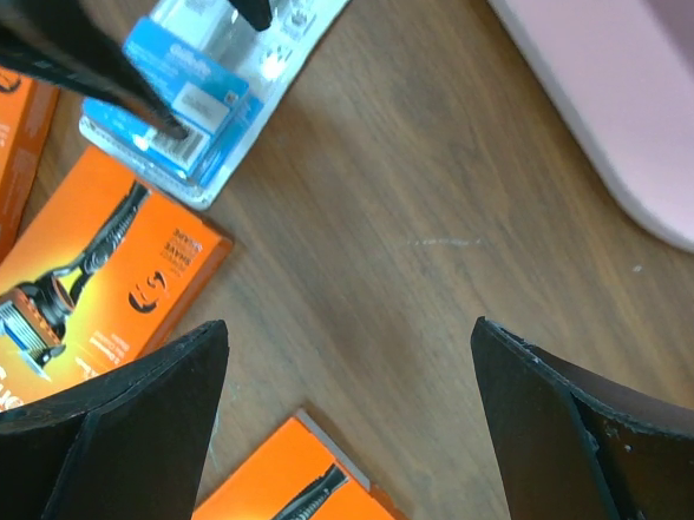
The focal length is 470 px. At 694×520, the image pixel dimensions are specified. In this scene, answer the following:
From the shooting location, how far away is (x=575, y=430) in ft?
0.261

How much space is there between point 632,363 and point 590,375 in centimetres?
22.5

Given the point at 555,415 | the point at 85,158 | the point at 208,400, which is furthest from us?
the point at 85,158

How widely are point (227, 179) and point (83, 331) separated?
0.125 m

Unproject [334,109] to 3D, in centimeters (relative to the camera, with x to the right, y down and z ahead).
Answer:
(-0.8, -9.7, 30.1)

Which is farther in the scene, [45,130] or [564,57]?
[45,130]

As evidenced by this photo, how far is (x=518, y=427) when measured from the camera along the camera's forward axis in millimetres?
106

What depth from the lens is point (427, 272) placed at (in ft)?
0.949

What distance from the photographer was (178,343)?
12.0cm

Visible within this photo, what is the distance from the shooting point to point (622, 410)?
0.243 ft

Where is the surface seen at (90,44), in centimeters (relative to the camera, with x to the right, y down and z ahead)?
(-8.7, -7.4, 16.0)

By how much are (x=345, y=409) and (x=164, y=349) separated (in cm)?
18.8

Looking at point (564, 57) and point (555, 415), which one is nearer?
point (555, 415)

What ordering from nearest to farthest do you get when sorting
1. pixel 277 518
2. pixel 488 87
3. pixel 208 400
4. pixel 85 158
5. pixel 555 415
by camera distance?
1. pixel 555 415
2. pixel 208 400
3. pixel 277 518
4. pixel 85 158
5. pixel 488 87

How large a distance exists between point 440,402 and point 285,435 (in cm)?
9.6

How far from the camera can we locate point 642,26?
269 mm

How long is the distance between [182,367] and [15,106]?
10.57 inches

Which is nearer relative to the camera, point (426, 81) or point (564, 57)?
point (564, 57)

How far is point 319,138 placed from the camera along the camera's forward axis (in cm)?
30.0

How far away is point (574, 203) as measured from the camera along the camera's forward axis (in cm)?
29.0

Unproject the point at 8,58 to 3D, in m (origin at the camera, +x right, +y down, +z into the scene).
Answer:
(-0.127, -0.076, 0.177)

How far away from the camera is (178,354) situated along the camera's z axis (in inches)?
4.39

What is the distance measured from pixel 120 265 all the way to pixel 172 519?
20.2cm
